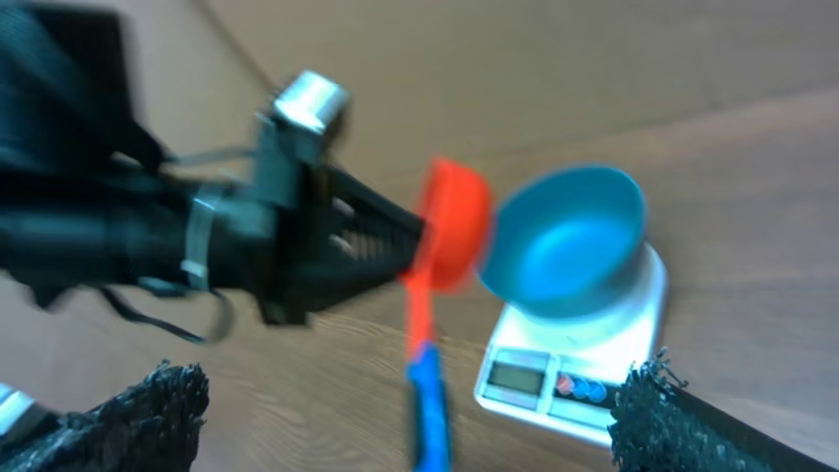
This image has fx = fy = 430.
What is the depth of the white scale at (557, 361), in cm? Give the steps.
Real span ~ 15.1 cm
Edge pixels: (505, 307), (650, 353)
Span in the image = sqrt((650 - 505)**2 + (353 - 307)**2) = 152 px
Depth = focal length * real span / span in the image = 430 * 15.1 / 152 = 42.7 cm
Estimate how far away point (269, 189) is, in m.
0.180
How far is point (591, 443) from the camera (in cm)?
34.9
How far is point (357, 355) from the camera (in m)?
0.616
